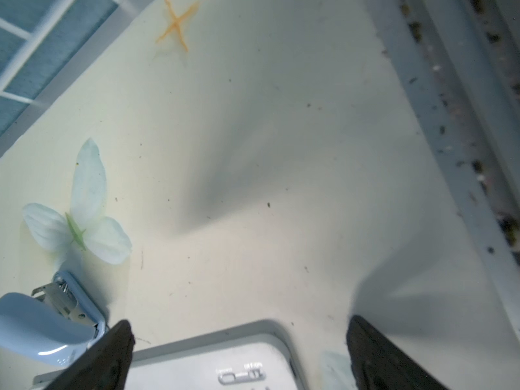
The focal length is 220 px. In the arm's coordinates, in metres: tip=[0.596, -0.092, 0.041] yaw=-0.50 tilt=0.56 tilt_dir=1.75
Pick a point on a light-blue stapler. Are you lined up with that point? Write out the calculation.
Light-blue stapler: pixel (34, 327)
Spot straight below the gripper: (251, 302)
Error right in the image ≈ -0.121 m
Error up in the image ≈ -0.021 m
Image right, in the arm's axes = (cos(yaw), sin(yaw)) = (cos(-0.50), sin(-0.50)) = (0.878, -0.479)
Image up, in the arm's axes = (-sin(yaw), cos(yaw)) = (0.479, 0.878)
Move = error right * image right + error up * image up = -0.121 * (0.878, -0.479) + (-0.021) * (0.479, 0.878) = (-0.116, 0.040) m
Goal = tip + move = (0.596, -0.092) + (-0.116, 0.040) = (0.480, -0.052) m
Length of the move = sqrt((-0.116)^2 + 0.040^2) = 0.123 m
Lined up (within 0.02 m)? 0.123 >= 0.02, so no
